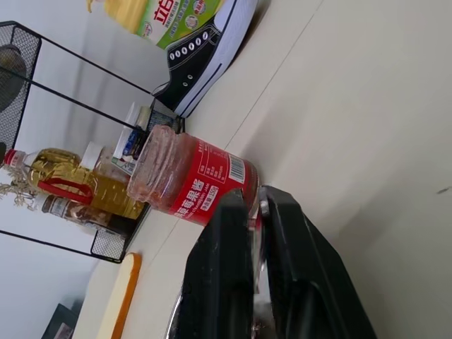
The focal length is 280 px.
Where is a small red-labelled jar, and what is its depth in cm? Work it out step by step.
Position in the image: (182, 176)
Endpoints: (182, 217), (210, 145)
Size in pixels = √((210 − 182)² + (217 − 145)²) = 77 px
Physical size ≈ 5.3 cm
Distance from the camera = focal length × physical size ÷ size in pixels = 280 × 5.3 ÷ 77 = 19.3 cm
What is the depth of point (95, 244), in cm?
55.4
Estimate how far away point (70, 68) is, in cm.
57.3
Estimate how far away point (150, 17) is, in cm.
46.3
